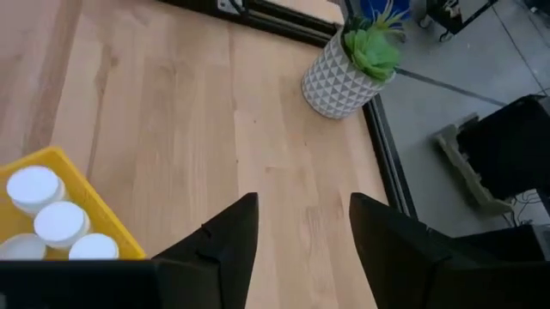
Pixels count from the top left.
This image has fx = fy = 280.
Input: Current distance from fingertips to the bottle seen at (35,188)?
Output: About 26.2 cm
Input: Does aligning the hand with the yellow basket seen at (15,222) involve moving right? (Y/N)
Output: N
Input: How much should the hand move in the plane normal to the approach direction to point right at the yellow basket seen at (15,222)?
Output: Left: 27.5 cm, then down: 10.5 cm
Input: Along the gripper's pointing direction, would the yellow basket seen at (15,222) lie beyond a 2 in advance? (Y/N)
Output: Y
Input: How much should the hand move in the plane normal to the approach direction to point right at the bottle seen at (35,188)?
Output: Left: 22.5 cm, then down: 5.6 cm
